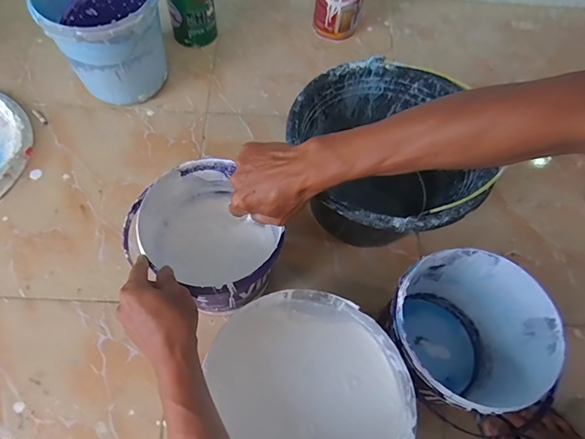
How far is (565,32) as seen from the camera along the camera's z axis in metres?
1.00

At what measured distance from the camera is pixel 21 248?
647 mm

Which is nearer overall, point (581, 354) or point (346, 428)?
point (346, 428)

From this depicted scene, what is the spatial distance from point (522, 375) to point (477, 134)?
0.33 meters

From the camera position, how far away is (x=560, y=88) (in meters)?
0.32

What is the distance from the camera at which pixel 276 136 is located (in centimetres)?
81.6

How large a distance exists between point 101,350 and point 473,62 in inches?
41.89

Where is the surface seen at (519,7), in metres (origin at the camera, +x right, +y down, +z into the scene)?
(0.538, -0.504, 0.998)

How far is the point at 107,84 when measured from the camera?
0.72 metres

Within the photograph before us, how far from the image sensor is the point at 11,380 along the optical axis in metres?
0.55

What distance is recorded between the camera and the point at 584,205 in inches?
29.66

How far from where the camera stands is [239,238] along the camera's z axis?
62.2 cm

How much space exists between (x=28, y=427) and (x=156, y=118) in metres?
0.57

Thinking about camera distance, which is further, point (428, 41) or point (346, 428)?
point (428, 41)

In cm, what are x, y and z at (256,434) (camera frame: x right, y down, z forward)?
(-4.3, 25.6, 46.0)

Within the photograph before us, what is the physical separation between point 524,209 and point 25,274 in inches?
34.81

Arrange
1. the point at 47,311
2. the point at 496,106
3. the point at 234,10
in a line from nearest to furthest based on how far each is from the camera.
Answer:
1. the point at 496,106
2. the point at 47,311
3. the point at 234,10

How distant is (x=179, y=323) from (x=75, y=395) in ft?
1.06

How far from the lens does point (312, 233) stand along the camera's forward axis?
2.302 ft

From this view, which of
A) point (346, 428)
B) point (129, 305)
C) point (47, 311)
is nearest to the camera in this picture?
point (129, 305)

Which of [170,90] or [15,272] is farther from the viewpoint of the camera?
[170,90]

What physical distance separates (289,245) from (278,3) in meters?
0.62

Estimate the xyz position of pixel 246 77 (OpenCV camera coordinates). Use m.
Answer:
(-0.103, -0.309, 0.866)
